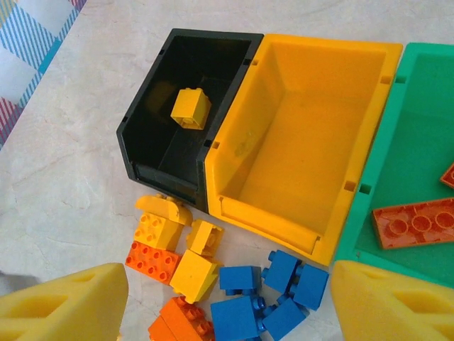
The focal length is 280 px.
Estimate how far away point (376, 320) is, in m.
0.067
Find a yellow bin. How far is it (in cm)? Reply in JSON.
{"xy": [286, 159], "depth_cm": 29.8}
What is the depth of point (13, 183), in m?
0.473
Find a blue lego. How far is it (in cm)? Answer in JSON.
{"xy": [278, 276], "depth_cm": 23.5}
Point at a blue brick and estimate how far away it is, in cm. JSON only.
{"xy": [308, 291], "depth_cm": 22.3}
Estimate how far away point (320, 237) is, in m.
0.222
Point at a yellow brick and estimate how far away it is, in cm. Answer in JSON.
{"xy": [191, 108], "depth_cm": 33.1}
